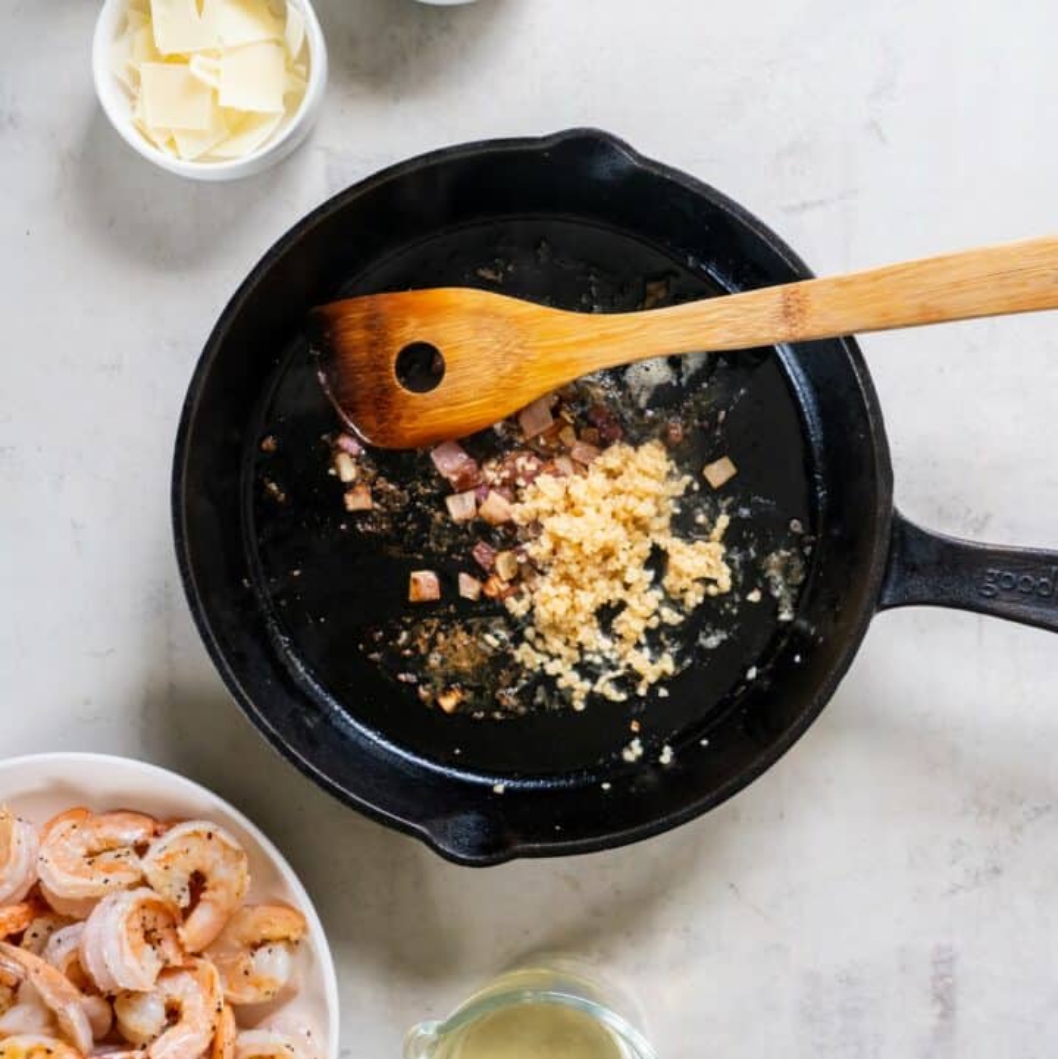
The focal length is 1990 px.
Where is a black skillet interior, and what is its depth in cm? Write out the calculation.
Location: (357, 585)
Opposite edges: (299, 226), (745, 779)
Size in pixels = √((745 - 299)² + (779 - 226)²) = 710 px
Actual size ≈ 26.0 cm
Distance from the camera = focal length · actual size / size in pixels = 1990 · 26.0 / 710 = 72.9 cm
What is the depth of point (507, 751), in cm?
73.3
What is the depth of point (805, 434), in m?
0.729
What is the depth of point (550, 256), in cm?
73.6
